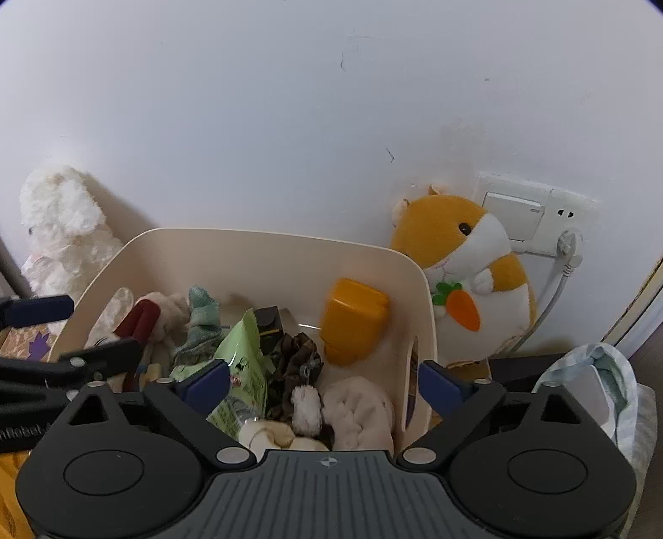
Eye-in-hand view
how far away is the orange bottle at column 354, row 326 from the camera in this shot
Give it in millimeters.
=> The depth is 246 mm.
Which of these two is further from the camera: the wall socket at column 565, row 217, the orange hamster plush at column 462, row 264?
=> Looks like the wall socket.
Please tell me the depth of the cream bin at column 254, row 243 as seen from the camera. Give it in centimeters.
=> About 26.2 cm from the camera.
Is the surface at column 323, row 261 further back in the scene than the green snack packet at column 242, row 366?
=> yep
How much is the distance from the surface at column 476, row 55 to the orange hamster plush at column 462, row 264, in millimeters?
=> I get 173 mm.
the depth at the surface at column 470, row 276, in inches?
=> Estimated at 8.9 in.
